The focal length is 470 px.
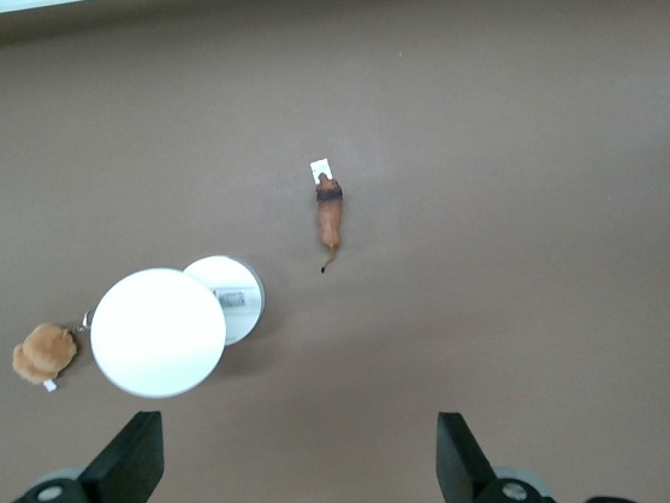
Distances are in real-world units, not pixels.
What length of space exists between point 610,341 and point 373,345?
338 mm

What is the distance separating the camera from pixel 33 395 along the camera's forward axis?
637 millimetres

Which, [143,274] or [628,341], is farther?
[628,341]

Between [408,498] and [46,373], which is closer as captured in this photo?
[46,373]

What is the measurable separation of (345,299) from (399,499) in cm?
29.5

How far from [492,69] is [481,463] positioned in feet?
2.085

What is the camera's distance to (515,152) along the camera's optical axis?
649 mm

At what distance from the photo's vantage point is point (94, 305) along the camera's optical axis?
636mm

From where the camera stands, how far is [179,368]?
1.393ft

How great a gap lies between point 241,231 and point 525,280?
402 mm

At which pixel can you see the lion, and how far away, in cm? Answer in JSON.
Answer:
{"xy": [328, 220], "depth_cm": 63.0}

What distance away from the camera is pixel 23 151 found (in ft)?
2.054

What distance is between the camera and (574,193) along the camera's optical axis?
65.4cm

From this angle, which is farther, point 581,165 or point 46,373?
point 581,165

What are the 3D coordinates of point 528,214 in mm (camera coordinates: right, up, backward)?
(271, 52, -653)

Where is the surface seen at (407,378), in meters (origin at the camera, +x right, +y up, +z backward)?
(0.101, -0.177, -0.653)

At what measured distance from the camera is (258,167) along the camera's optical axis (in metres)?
0.638

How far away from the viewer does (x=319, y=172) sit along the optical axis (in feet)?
2.103
